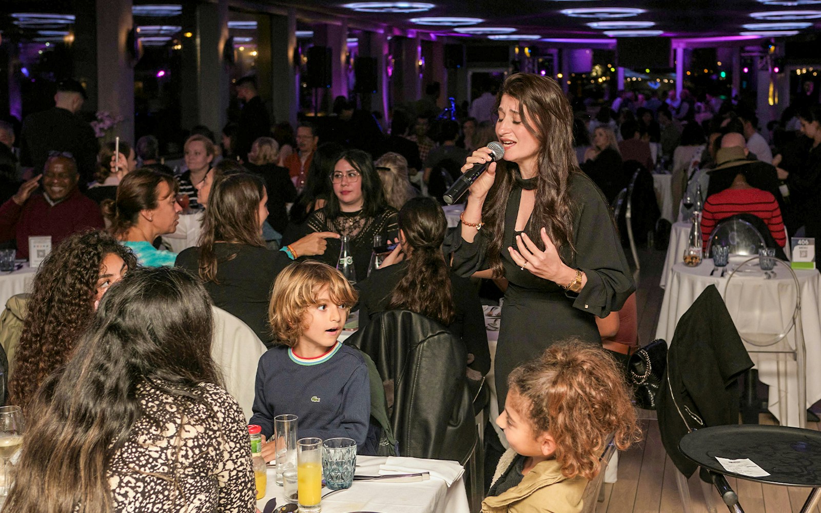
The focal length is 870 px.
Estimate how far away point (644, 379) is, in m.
3.295
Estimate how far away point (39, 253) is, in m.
4.824
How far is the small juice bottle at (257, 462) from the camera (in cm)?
194.8
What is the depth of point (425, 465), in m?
2.131
